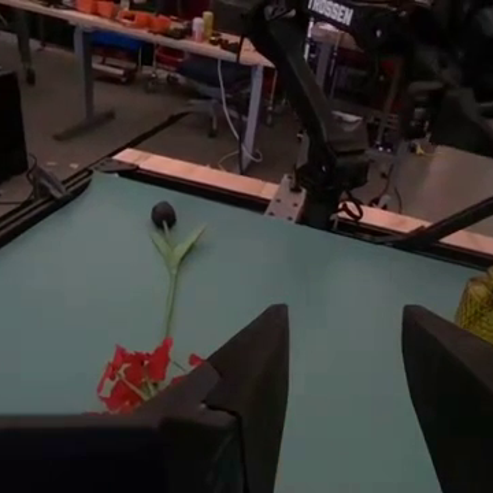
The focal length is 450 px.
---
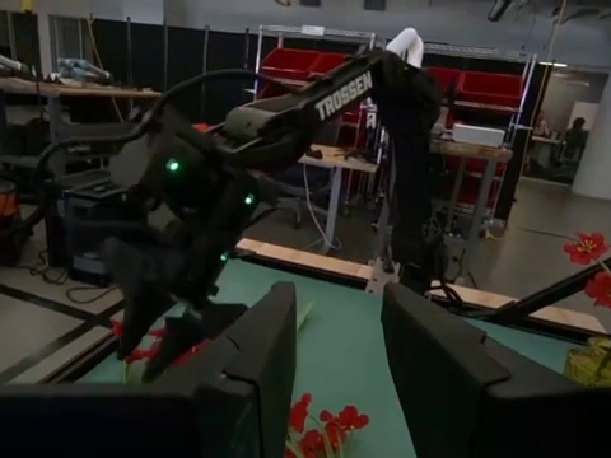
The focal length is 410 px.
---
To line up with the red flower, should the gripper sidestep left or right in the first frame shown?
Left

